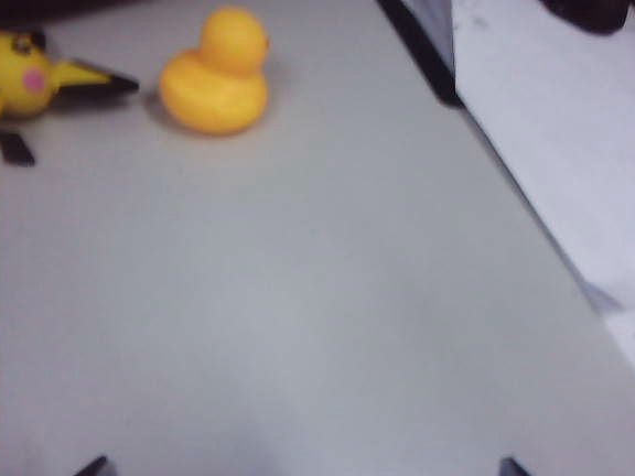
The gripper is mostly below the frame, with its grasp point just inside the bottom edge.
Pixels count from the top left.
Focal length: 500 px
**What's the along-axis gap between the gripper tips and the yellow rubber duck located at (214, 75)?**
15.6 cm

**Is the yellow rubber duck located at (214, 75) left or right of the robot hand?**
left

